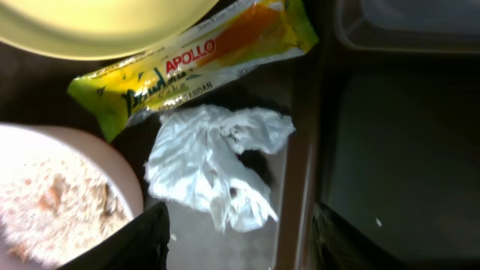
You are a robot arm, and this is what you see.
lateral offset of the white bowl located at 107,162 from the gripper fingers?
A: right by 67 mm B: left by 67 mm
B
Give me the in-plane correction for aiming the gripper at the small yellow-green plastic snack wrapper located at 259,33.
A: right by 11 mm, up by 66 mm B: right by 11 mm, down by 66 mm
A
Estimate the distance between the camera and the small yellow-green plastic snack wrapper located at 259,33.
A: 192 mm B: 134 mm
B
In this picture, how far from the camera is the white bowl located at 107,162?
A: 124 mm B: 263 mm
A
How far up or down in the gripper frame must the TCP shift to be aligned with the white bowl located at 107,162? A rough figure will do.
Up by 6 mm.
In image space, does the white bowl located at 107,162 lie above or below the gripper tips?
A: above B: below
A
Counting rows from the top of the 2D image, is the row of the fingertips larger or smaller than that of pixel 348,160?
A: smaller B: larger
B
